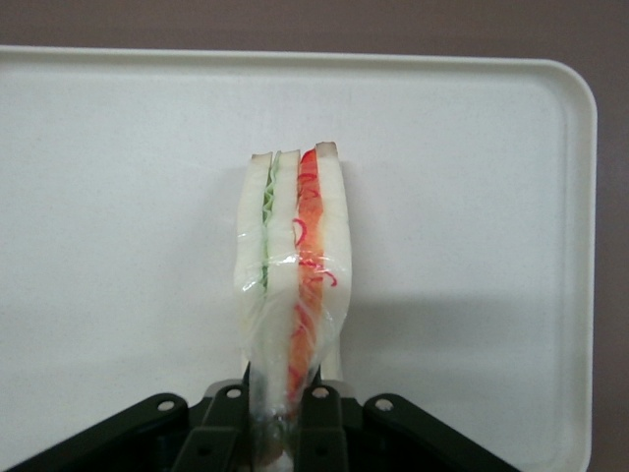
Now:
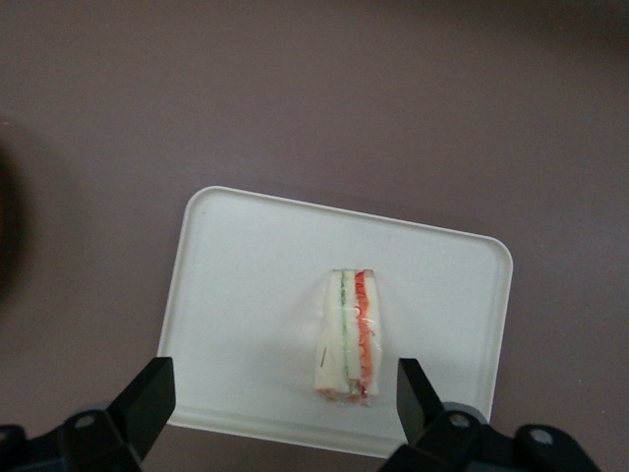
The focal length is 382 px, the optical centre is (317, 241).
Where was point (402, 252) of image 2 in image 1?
[378, 118]
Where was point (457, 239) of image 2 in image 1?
[481, 77]
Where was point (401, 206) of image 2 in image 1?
[364, 32]
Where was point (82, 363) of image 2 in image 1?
out of view
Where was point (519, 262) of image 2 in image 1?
[608, 99]
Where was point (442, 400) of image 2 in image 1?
[495, 383]
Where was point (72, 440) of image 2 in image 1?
on the gripper
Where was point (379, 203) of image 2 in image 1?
[321, 30]
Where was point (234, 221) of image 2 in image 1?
[44, 109]
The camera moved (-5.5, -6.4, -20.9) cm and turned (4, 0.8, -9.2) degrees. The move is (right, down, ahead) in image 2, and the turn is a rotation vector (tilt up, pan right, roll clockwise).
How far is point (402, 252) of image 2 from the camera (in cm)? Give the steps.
Match in image 1: (378, 118)
Lens distortion: small
With the camera's turn undone = (378, 118) rotated by (-4, -0.8, 9.2) degrees = (388, 158)
Shift in y = 158 − 252 = -94 px
Pixels from centre = 158 − 241 = -83 px
Depth = (focal length × move down − pixels from centre × move ahead) ÷ shift = (382 × (-6.4) − (-83) × (-20.9)) ÷ (-94) = (-2444.8 − 1734.7) ÷ (-94) = -4179.5 ÷ (-94) = 44.5 cm
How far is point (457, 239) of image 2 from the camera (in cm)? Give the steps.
Match in image 1: (481, 77)
Lens distortion: small
With the camera's turn undone = (481, 77) rotated by (-4, -0.8, 9.2) degrees = (492, 135)
Shift in y = 135 − 239 = -104 px
Pixels from centre = 135 − 241 = -106 px
Depth = (focal length × move down − pixels from centre × move ahead) ÷ shift = (382 × (-6.4) − (-106) × (-20.9)) ÷ (-104) = (-2444.8 − 2215.4) ÷ (-104) = -4660.2 ÷ (-104) = 44.8 cm
